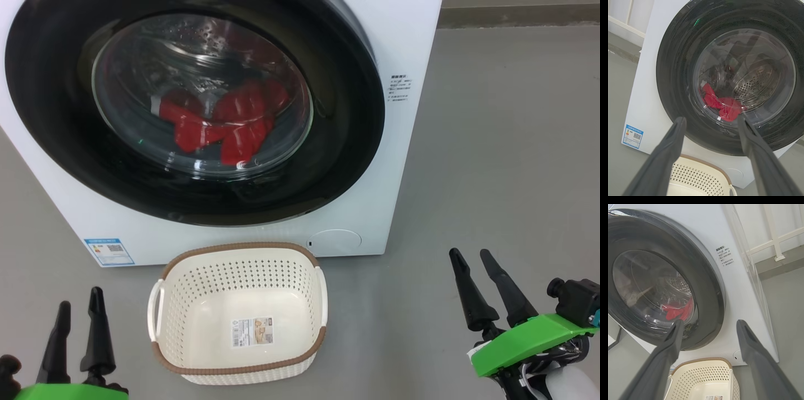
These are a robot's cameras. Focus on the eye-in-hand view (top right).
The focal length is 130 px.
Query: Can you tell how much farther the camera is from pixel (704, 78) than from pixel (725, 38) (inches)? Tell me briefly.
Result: By about 3.4 inches.
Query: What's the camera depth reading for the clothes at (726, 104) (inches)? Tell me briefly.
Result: Depth: 18.0 inches.
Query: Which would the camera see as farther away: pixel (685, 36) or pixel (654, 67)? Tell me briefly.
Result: Probably pixel (654, 67).
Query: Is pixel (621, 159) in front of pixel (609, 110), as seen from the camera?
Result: yes
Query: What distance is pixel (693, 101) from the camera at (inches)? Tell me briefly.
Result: Close to 15.9 inches.
